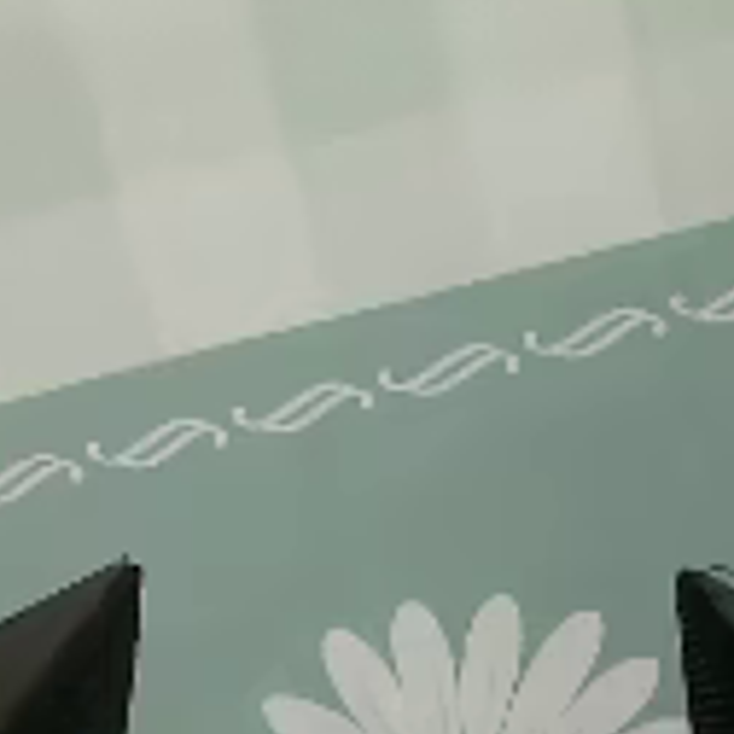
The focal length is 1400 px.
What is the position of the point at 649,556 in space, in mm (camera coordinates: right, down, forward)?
(67, 45, 330)

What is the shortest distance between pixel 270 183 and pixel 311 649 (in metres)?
0.112

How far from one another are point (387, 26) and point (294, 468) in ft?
0.334

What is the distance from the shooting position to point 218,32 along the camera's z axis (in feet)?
0.991

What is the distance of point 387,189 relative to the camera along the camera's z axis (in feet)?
1.017

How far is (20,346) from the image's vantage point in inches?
12.57

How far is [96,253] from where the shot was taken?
1.030ft

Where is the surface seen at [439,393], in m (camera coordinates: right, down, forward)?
(0.017, 0.006, 0.321)

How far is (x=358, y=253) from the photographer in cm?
31.4

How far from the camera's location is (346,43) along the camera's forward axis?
0.992ft

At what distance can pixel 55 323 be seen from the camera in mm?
318

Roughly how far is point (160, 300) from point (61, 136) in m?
0.041

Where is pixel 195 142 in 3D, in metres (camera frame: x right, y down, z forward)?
(-0.037, -0.049, 0.308)

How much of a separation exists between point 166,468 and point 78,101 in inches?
3.33

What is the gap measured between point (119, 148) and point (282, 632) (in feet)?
0.391

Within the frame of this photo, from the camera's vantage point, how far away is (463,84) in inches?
11.98

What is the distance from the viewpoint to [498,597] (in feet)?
1.092

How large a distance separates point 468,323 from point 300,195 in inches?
1.87
